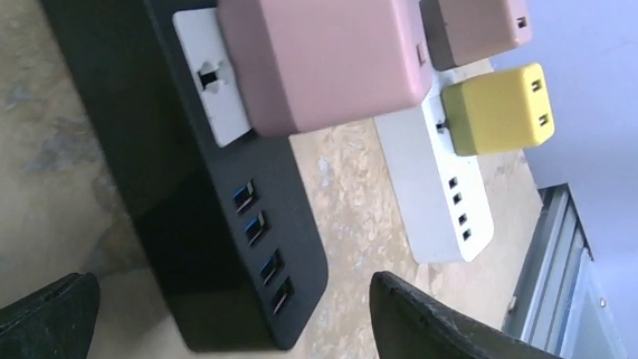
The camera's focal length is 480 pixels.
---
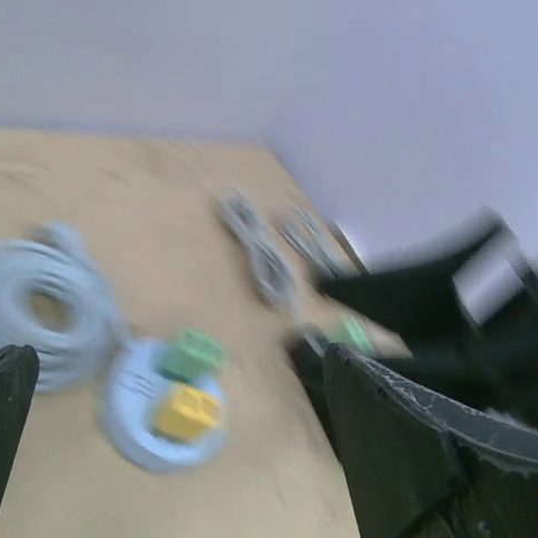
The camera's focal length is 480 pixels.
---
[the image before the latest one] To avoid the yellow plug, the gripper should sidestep left.
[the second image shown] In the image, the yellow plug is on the left.
